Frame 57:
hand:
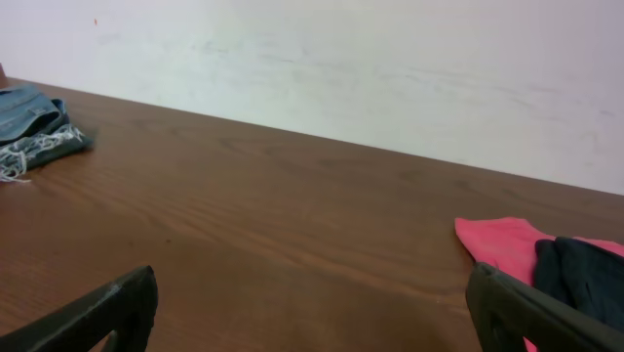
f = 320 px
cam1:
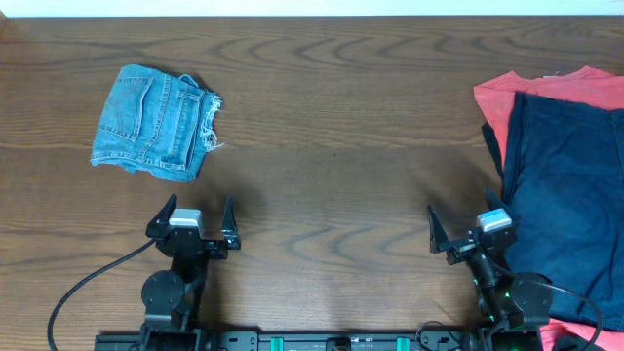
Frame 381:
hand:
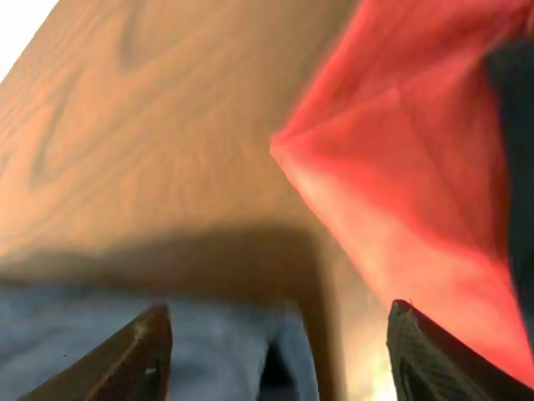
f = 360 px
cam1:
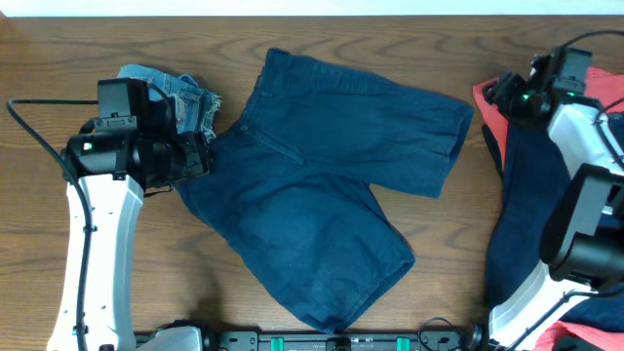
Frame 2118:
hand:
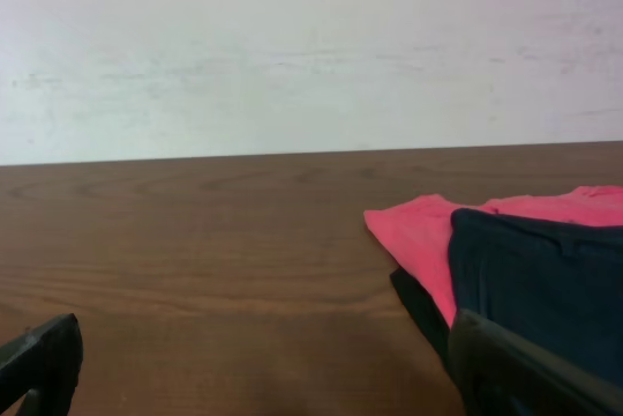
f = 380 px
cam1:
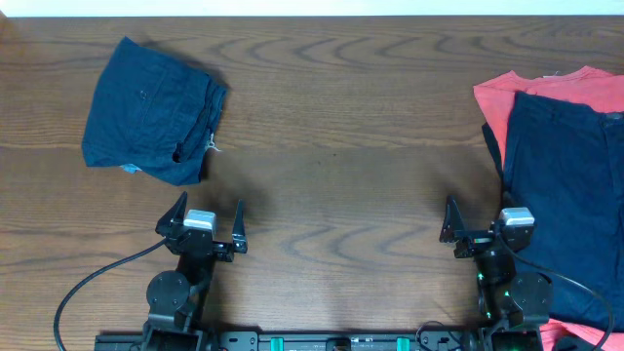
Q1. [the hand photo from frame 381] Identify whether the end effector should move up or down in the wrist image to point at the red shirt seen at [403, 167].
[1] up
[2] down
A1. 1

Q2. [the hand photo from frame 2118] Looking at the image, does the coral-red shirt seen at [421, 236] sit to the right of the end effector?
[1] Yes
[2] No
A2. 1

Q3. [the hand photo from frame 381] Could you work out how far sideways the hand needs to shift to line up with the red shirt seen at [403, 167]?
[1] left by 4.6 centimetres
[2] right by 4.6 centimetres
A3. 2

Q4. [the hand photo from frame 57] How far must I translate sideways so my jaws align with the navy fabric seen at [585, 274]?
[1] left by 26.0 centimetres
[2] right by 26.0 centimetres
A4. 2

